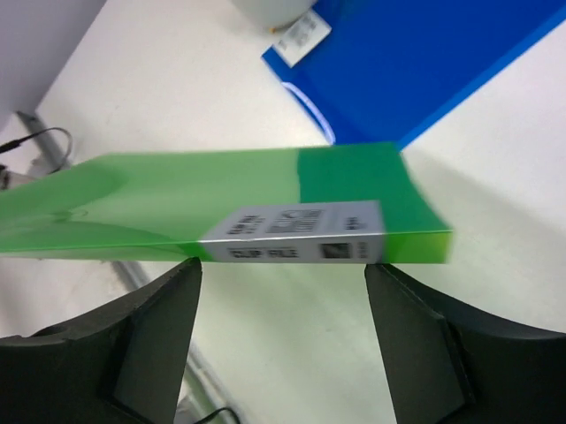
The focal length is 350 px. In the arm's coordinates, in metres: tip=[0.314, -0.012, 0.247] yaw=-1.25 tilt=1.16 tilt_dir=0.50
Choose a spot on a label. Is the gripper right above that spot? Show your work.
Label: at (309, 30)
Where the gripper would land: (282, 268)
Gap right in the picture ~ -0.059 m, after correcting for the viewing angle (in raw pixels, the point is right of the landing spot)
Gap up in the picture ~ 0.370 m
Picture right, in the arm's axes = (cos(yaw), sin(yaw)) = (cos(-1.25), sin(-1.25)) = (0.315, -0.949)
Picture up, in the arm's axes = (-sin(yaw), cos(yaw)) = (0.949, 0.315)
Move = gap right * picture right + gap up * picture up = -0.059 * (0.315, -0.949) + 0.370 * (0.949, 0.315) = (0.333, 0.173) m
New position = tip + move = (0.314, -0.012) + (0.333, 0.173) = (0.647, 0.161) m
Length of the move = sqrt(0.333**2 + 0.173**2) = 0.375 m
Lined up (within 0.02 m)? 0.375 >= 0.02, so no
